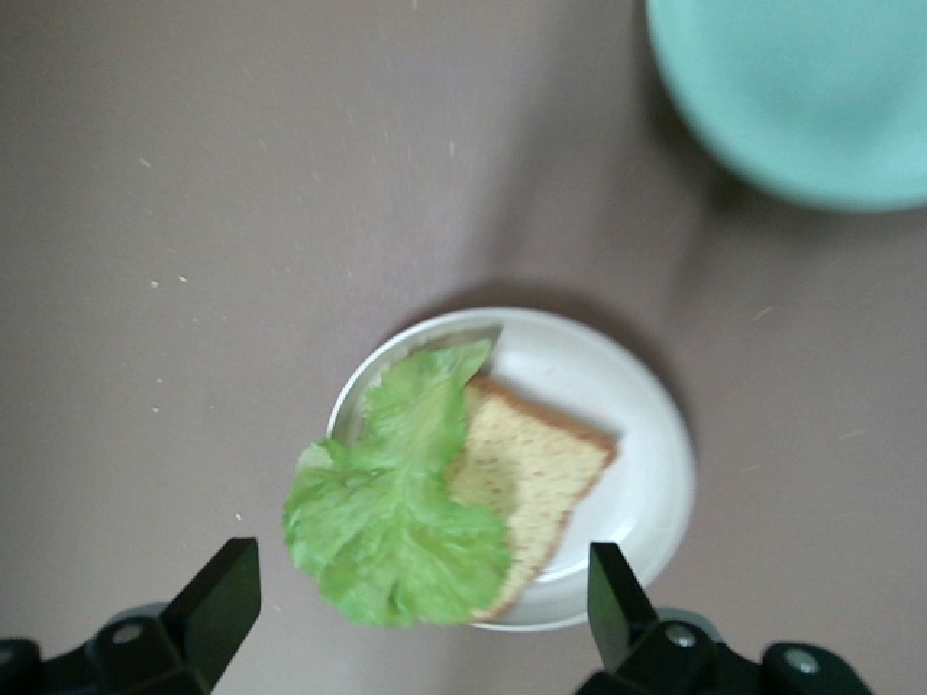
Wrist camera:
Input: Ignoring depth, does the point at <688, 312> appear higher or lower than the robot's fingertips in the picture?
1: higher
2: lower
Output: 1: higher
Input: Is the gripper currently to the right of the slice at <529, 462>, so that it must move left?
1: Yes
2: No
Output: 2: No
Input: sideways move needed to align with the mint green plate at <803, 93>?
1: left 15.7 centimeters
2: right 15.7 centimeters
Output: 2: right 15.7 centimeters
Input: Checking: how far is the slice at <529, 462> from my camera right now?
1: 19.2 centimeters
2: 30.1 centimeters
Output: 2: 30.1 centimeters
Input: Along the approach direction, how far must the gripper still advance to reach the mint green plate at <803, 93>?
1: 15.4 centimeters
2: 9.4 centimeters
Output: 2: 9.4 centimeters
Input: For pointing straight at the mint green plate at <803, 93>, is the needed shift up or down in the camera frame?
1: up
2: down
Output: 1: up
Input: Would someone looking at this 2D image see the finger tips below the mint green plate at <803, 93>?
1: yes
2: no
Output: 1: yes
